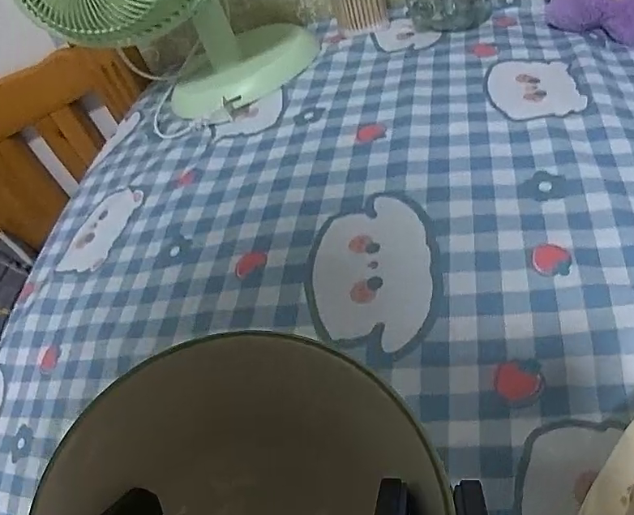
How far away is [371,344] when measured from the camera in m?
0.259

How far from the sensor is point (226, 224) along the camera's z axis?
0.366m

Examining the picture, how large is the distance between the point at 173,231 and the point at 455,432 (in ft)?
0.875

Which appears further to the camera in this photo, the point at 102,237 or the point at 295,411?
the point at 102,237

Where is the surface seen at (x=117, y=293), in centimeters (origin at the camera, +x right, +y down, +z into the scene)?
(-15.4, 2.1, 36.2)

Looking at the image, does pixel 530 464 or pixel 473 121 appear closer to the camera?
pixel 530 464

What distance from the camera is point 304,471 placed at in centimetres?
15.0

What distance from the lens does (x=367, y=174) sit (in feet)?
1.154

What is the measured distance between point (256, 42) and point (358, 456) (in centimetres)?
51.5

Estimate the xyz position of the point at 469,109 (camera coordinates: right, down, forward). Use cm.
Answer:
(11.3, -12.1, 37.2)

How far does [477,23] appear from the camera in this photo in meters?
0.468

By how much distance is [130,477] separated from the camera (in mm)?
147

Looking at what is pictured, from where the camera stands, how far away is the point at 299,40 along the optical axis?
1.677 feet

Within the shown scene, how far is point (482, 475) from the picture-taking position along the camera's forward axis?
195mm

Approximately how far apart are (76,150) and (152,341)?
1.912ft

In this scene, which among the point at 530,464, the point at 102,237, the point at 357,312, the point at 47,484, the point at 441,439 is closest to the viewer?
the point at 47,484

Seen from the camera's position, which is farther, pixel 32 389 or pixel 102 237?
pixel 102 237

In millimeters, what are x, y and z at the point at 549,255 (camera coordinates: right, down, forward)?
(128, -5, 259)

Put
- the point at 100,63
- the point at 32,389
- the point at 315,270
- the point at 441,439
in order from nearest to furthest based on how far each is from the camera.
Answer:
the point at 441,439 < the point at 315,270 < the point at 32,389 < the point at 100,63

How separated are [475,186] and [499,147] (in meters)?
0.045

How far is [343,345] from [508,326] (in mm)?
88

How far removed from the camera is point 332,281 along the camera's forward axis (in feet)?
0.970

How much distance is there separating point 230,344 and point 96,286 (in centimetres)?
27.3
